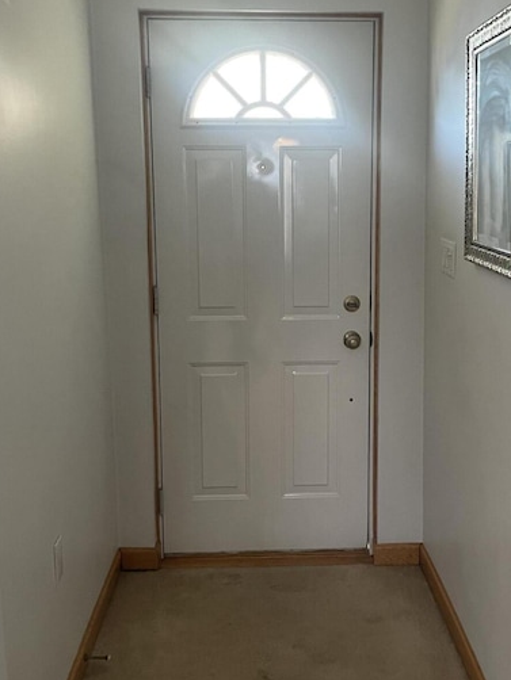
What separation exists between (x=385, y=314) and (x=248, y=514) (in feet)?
3.06

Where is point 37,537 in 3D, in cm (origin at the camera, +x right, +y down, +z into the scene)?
(-54, 49, 200)

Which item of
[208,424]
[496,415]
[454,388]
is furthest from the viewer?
[208,424]

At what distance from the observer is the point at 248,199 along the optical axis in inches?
112

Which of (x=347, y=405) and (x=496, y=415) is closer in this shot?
(x=496, y=415)

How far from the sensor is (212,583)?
9.72 feet

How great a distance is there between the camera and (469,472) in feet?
7.61

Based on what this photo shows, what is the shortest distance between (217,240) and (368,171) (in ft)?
1.97

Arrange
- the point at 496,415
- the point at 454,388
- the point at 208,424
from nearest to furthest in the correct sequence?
1. the point at 496,415
2. the point at 454,388
3. the point at 208,424

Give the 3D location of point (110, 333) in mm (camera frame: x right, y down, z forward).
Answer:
(-524, -24, 2900)

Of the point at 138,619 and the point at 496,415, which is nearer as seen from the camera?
the point at 496,415

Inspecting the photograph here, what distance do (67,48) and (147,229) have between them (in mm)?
696

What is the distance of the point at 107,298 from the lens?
9.43 ft

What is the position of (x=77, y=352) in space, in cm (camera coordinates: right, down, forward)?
(-54, 4, 245)

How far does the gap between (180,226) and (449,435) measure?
3.90ft

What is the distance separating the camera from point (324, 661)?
8.11ft

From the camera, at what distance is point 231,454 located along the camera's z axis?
3.03 meters

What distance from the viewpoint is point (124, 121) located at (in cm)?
275

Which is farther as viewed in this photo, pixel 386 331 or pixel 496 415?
pixel 386 331

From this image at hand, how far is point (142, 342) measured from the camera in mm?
2909

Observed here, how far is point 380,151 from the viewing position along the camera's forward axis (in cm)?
279

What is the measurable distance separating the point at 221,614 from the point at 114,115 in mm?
1758

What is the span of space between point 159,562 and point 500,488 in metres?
1.53
